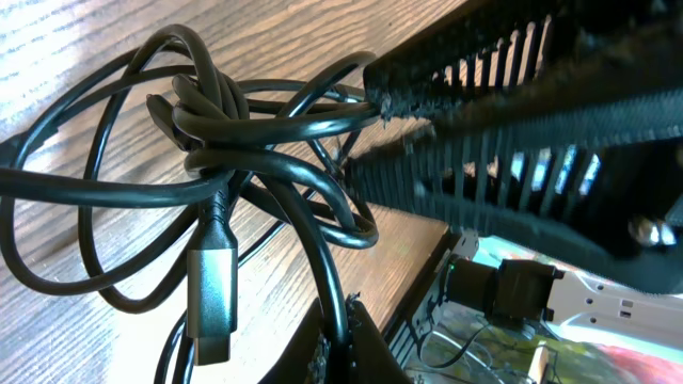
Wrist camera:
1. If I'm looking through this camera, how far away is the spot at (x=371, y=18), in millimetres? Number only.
341
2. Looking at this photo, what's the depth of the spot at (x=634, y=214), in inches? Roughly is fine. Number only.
3
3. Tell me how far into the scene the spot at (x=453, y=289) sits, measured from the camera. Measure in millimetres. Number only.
458
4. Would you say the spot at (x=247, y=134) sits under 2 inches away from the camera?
no
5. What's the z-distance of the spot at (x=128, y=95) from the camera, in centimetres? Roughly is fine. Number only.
20
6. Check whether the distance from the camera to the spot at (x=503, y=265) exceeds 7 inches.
yes
